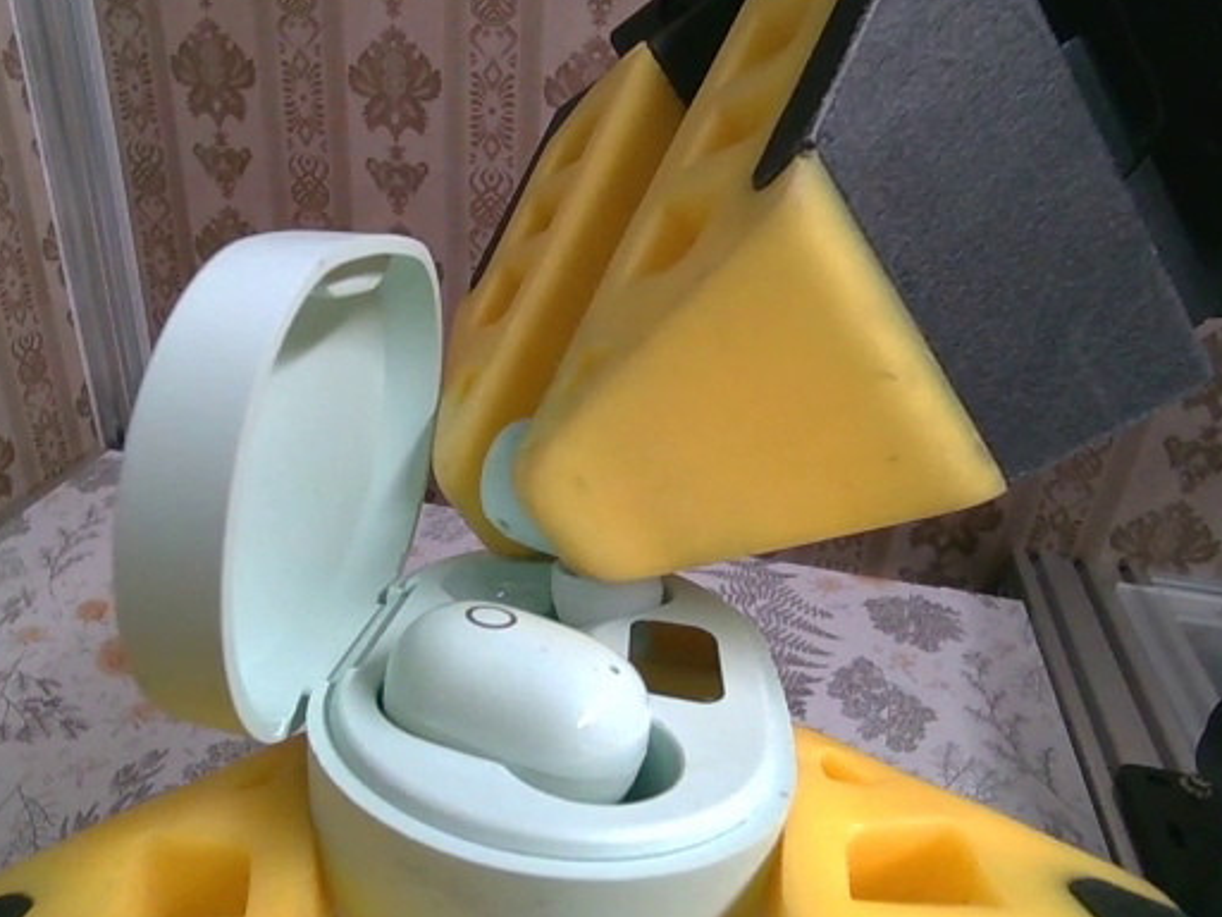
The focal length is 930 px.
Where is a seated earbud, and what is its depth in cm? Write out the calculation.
Location: (490, 681)
Opposite edges: (399, 641), (645, 746)
Apparent span = √((645 − 399)² + (746 − 641)²) = 267 px
True span ≈ 2.1 cm
Distance = focal length × true span ÷ apparent span = 930 × 2.1 ÷ 267 = 7.3 cm
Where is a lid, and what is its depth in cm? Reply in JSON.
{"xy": [211, 550], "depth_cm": 6.8}
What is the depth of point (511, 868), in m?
0.062
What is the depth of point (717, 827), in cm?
6.7
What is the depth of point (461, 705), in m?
0.072
